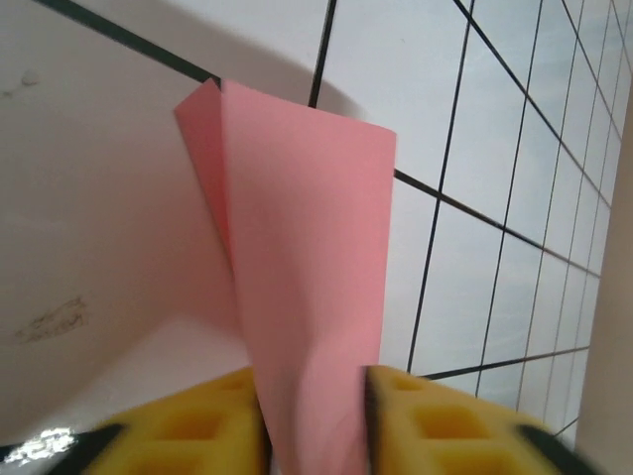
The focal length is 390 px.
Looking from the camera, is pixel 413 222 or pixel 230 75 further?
pixel 413 222

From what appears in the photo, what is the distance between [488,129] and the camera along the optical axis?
245mm

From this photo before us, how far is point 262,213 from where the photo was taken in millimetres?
84

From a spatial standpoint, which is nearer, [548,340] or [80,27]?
[80,27]

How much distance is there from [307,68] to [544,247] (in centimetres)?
30.7

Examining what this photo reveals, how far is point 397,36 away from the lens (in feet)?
0.560

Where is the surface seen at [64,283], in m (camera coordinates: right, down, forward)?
(-0.059, 0.011, 0.091)

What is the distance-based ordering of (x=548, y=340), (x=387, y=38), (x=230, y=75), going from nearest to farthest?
(x=230, y=75) → (x=387, y=38) → (x=548, y=340)

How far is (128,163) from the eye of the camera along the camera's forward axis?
98mm

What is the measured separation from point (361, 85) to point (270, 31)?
1.84 inches

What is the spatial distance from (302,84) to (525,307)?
0.291 meters

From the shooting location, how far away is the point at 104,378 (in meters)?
0.099

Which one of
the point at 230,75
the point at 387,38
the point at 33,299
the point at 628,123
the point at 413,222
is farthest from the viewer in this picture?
the point at 628,123

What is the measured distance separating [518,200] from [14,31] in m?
0.304

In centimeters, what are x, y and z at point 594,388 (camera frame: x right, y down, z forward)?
(42.0, 22.7, 58.6)

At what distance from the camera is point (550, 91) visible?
0.321 metres

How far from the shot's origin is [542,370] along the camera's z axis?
389mm

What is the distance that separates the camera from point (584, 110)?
406mm

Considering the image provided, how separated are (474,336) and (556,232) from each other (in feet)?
0.599

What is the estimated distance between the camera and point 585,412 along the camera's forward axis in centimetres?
58.9

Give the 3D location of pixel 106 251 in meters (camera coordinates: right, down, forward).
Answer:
(-0.052, 0.003, 0.097)

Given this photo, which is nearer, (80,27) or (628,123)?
(80,27)

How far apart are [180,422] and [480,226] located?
0.225 metres
